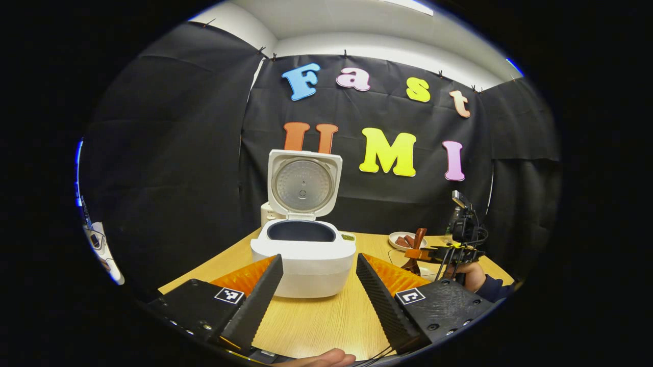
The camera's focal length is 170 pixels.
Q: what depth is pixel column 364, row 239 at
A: 71.0 centimeters.
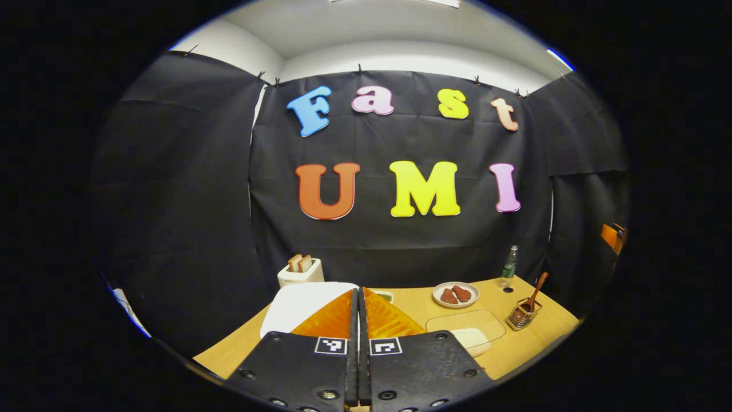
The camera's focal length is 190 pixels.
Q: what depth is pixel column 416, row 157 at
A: 81.2 centimeters.
